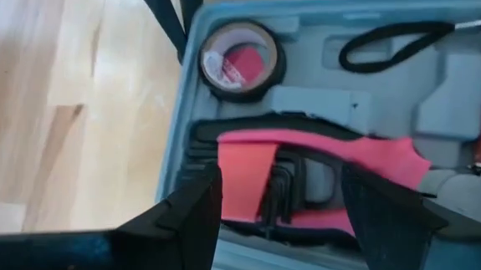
the tape roll broader than 0.1 m
(Y/N)
Answer: N
the depth at the tape roll in m? Digits only.
Answer: 0.143
